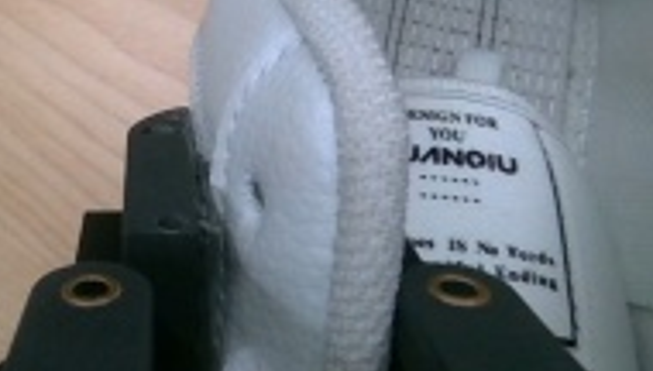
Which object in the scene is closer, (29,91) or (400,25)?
(400,25)

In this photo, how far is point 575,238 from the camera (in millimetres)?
136

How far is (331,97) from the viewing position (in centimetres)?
7.5

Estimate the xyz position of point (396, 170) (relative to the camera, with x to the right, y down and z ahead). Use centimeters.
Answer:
(0.6, -0.2, 7.4)

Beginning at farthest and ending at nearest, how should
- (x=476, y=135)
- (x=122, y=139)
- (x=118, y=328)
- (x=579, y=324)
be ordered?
(x=122, y=139) > (x=476, y=135) > (x=579, y=324) > (x=118, y=328)

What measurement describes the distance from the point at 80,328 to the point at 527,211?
0.296 ft

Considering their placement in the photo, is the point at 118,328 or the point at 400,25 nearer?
the point at 118,328

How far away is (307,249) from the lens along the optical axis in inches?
2.94

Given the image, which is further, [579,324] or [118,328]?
[579,324]

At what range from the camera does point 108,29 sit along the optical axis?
0.229 meters

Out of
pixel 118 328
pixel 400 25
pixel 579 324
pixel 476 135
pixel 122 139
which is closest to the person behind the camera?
pixel 118 328

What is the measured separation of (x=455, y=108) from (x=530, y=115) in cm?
1.5

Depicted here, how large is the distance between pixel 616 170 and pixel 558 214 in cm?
3.1

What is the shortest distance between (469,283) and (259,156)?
25mm

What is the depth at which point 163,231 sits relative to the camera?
7.8 cm

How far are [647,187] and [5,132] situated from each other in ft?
0.569

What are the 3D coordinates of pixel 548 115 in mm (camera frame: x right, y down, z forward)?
(46, -16, 173)

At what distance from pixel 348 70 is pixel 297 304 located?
0.024 metres

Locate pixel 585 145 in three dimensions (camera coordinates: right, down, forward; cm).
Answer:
(5.4, -0.9, 17.4)

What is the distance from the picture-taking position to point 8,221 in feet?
0.699

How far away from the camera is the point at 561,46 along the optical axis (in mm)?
178

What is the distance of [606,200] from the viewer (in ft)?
0.534

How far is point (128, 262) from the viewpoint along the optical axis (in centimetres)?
7.8
